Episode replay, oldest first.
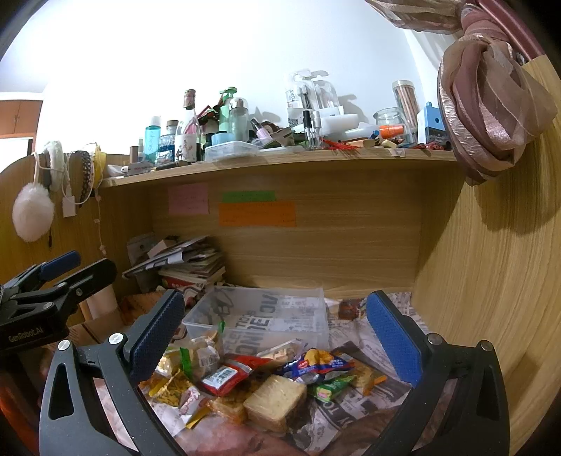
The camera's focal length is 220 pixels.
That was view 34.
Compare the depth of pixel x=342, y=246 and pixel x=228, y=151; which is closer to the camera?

pixel x=228, y=151

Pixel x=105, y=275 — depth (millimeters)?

116 millimeters

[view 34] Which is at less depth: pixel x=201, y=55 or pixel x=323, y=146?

pixel x=323, y=146

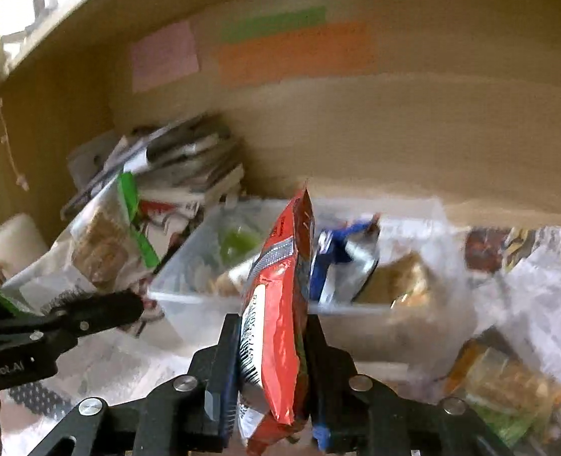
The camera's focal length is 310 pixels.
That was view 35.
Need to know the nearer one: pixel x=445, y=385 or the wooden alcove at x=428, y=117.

pixel x=445, y=385

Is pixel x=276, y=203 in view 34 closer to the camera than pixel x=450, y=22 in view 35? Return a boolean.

false

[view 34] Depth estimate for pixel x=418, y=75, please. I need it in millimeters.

361 millimeters

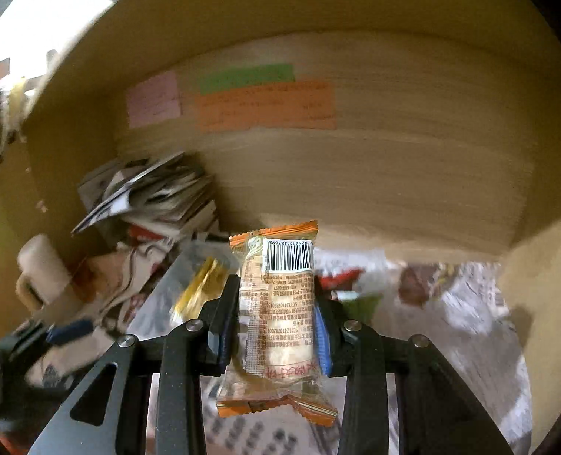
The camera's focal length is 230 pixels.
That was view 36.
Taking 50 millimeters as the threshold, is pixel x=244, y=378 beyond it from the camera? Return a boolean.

true

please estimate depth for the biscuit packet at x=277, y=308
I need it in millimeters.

92 millimeters

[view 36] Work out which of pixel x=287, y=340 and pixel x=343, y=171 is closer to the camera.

pixel x=287, y=340

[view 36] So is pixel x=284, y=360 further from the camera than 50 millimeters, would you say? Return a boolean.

true

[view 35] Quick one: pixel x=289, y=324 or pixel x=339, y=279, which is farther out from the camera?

pixel x=339, y=279

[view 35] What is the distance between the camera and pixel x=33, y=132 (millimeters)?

358 millimeters

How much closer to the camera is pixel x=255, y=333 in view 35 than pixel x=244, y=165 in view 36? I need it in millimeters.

245 millimeters

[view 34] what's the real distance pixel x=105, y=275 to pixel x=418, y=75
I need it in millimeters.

712 millimeters

